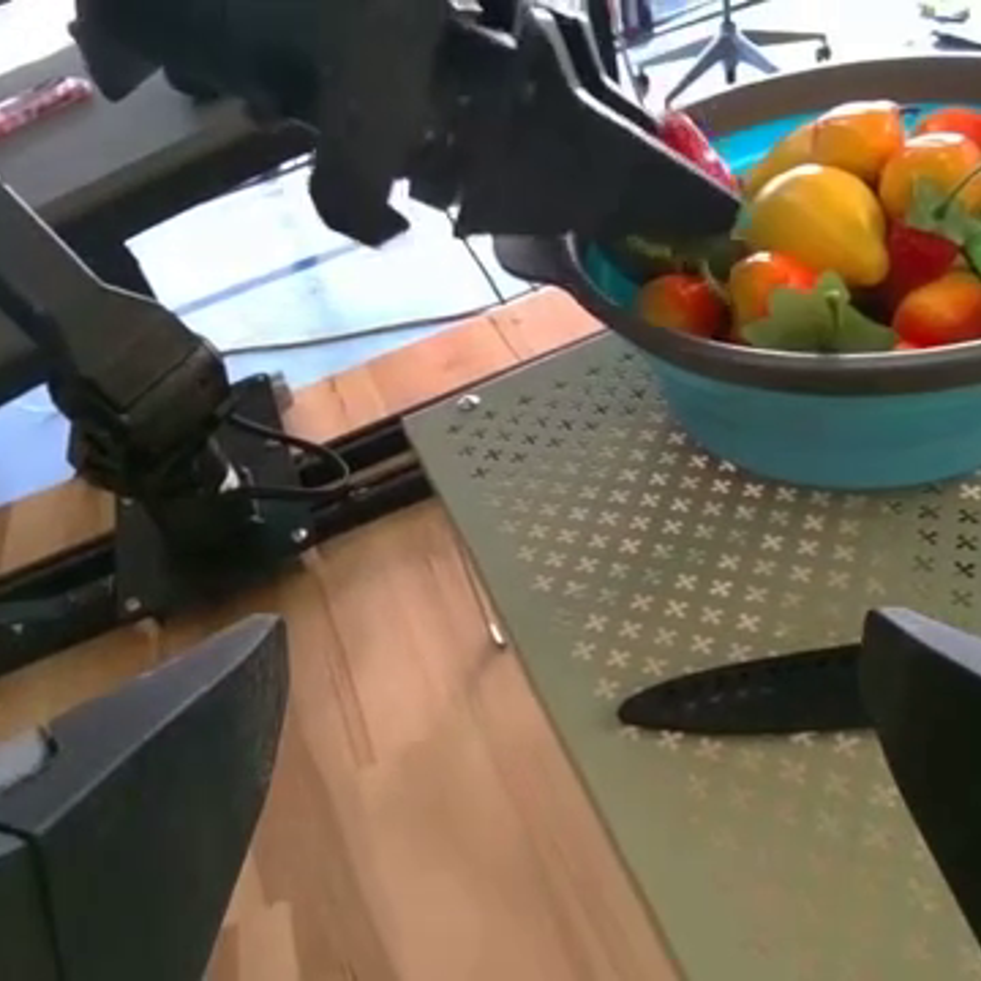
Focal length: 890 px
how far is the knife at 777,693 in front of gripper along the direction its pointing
4 inches

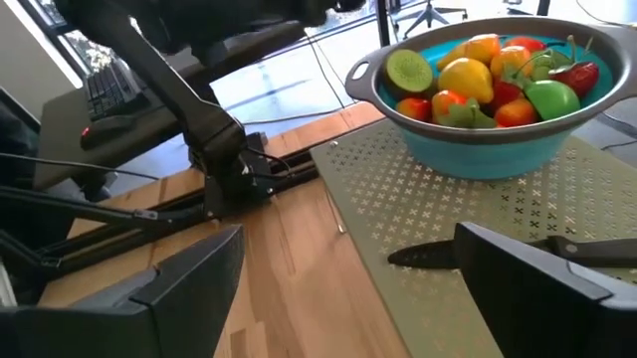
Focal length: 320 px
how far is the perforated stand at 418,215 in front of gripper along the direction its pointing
6 inches

